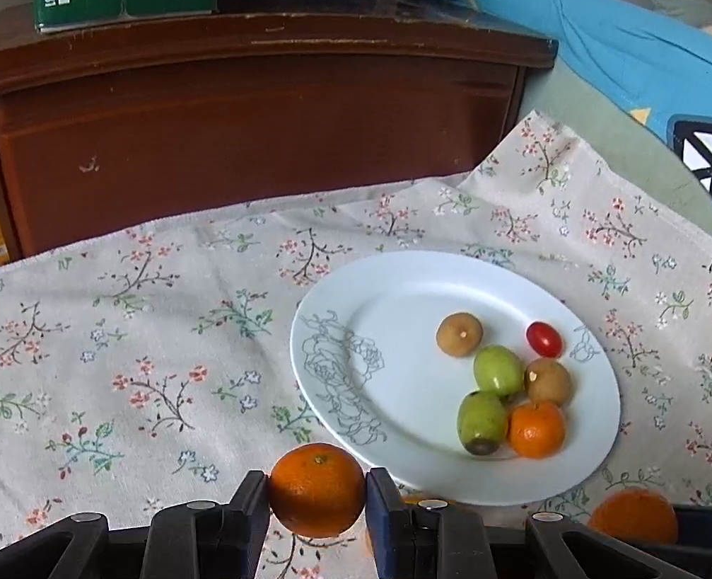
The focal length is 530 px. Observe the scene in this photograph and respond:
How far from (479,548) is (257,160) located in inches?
14.00

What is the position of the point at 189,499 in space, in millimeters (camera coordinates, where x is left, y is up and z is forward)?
(78, -97, 225)

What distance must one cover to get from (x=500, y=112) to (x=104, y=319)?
15.30 inches

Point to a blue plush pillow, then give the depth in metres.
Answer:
(708, 100), 0.316 metres

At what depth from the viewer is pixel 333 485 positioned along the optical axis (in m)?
0.140

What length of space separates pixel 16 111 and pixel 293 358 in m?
0.241

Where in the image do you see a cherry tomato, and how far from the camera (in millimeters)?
(544, 338), 325 millimeters

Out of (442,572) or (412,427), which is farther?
(412,427)

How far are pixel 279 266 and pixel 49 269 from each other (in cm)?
16.8

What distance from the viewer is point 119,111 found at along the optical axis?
31.5cm

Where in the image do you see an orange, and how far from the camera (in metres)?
(316,490), 0.139 metres

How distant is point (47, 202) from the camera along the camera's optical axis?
0.324 meters

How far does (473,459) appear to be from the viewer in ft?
0.842

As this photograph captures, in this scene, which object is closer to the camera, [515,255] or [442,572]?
[442,572]

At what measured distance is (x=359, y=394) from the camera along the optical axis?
0.281 meters

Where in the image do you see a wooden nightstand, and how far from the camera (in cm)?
(249, 114), 36.5 cm

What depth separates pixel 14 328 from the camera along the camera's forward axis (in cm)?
29.1

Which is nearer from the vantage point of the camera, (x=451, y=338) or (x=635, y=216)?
(x=451, y=338)

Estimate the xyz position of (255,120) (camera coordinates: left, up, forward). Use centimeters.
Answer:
(7.2, 12.5, 37.1)

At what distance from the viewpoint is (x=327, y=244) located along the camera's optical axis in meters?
0.388

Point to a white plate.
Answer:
[391, 306]

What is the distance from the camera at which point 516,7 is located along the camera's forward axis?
465 mm
